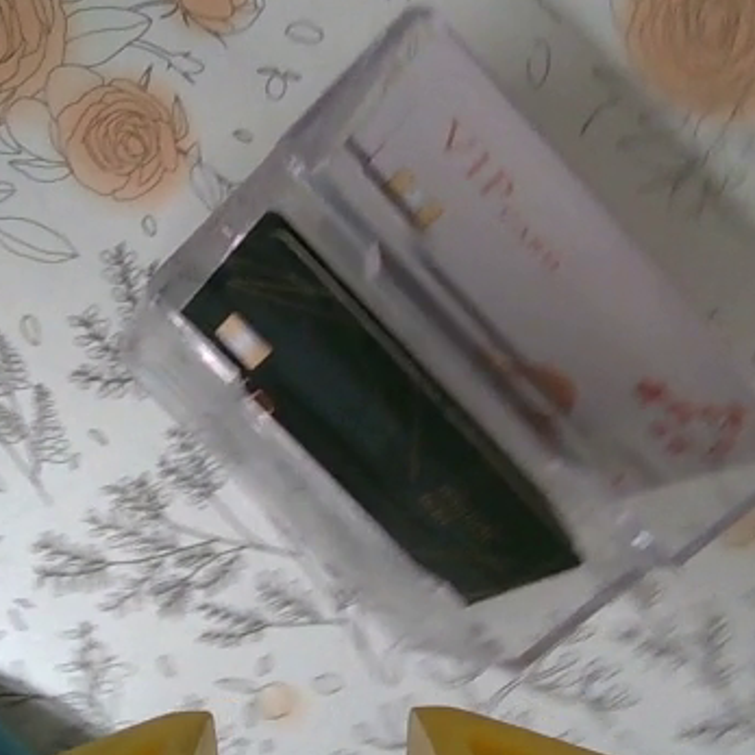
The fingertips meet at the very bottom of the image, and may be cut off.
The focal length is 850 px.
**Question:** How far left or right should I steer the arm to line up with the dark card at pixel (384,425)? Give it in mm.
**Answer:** Just about 15 mm to the right.

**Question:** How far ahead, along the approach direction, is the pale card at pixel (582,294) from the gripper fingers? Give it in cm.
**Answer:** Roughly 7.6 cm.

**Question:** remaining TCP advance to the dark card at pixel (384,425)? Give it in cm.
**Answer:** It's 7.8 cm.

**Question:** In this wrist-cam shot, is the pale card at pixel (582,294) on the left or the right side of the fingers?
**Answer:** Hmm, right.

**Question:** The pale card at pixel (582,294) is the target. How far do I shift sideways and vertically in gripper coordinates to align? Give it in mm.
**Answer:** It's 49 mm to the right and 29 mm up.

